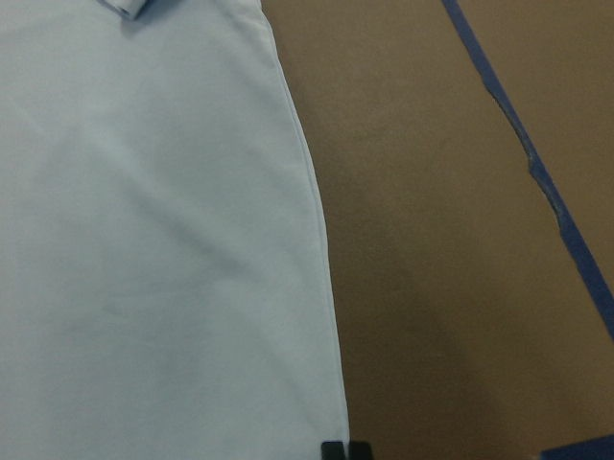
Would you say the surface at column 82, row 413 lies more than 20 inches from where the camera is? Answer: No
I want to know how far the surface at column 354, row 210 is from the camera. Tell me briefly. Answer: Approximately 10.2 inches.
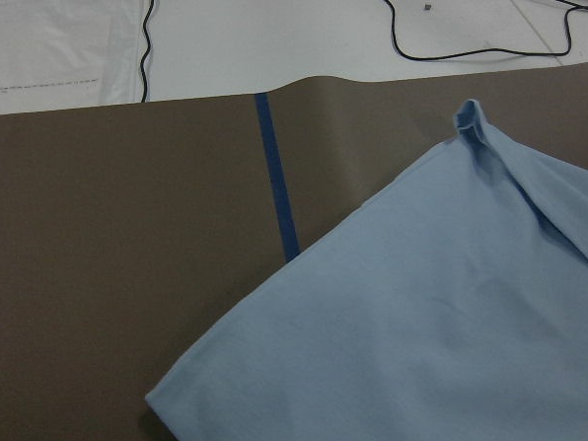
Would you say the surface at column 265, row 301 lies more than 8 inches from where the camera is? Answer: Yes
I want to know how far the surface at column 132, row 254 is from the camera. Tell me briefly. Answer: Approximately 11.6 inches.
